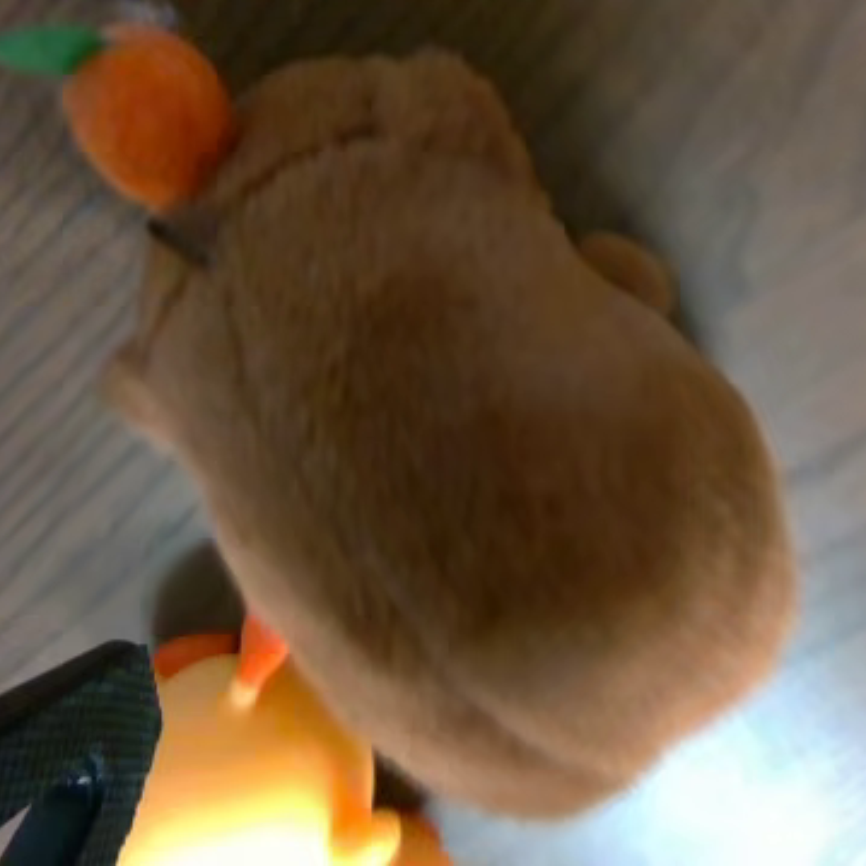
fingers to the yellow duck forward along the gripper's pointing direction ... 34 millimeters
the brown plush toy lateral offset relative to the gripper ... Left 11 millimeters
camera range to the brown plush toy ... 95 millimeters
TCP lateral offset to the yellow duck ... Left 49 millimeters
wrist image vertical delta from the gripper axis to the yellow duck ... Down 52 millimeters
